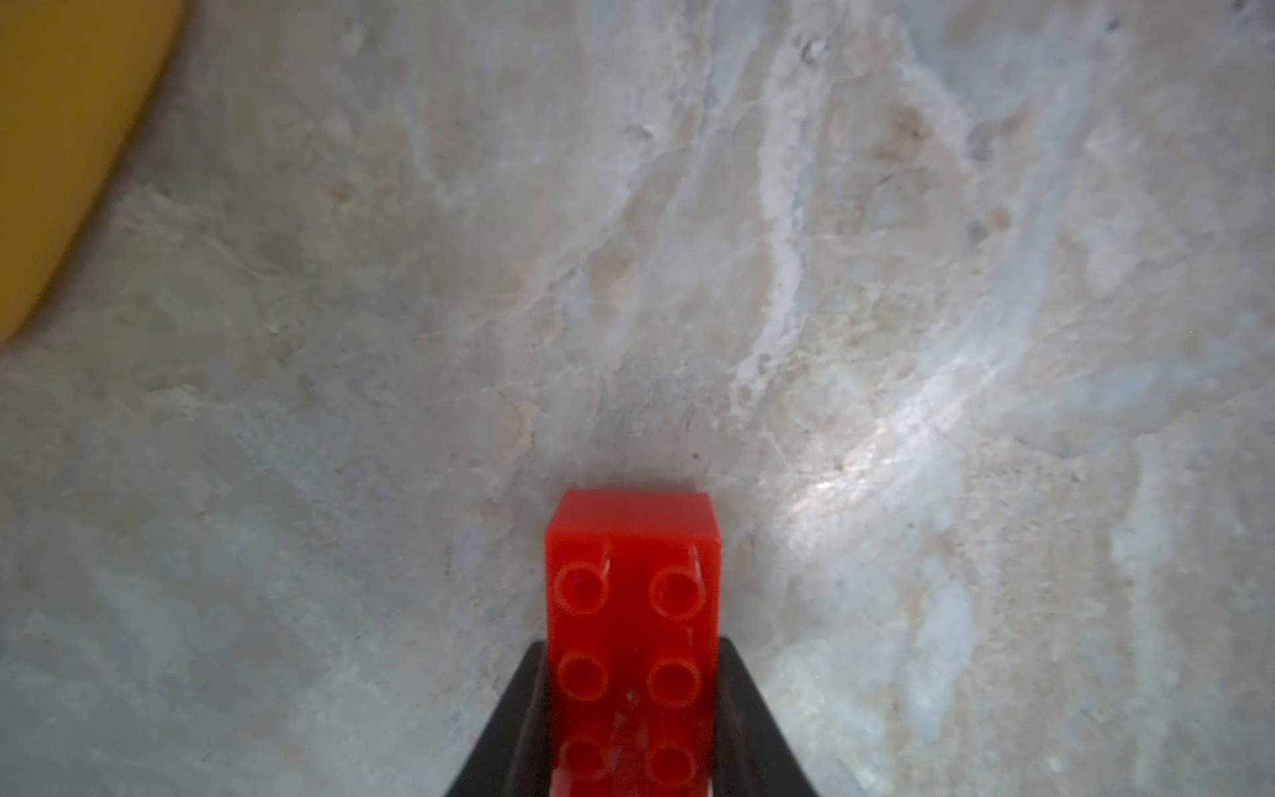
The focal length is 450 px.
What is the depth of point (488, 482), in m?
0.105
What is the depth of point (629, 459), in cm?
10.1
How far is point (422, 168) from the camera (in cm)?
9.5
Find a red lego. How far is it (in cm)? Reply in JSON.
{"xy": [631, 546], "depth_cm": 7.8}
